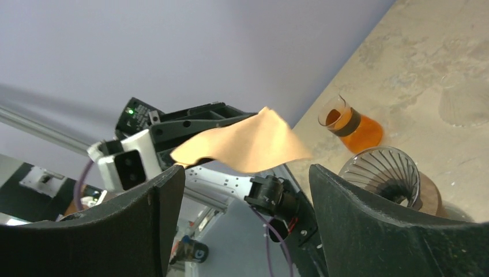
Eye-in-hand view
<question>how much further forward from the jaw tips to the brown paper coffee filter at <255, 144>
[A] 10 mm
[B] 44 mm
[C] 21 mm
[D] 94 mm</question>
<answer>B</answer>
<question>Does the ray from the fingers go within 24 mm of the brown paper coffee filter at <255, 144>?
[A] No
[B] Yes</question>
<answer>A</answer>
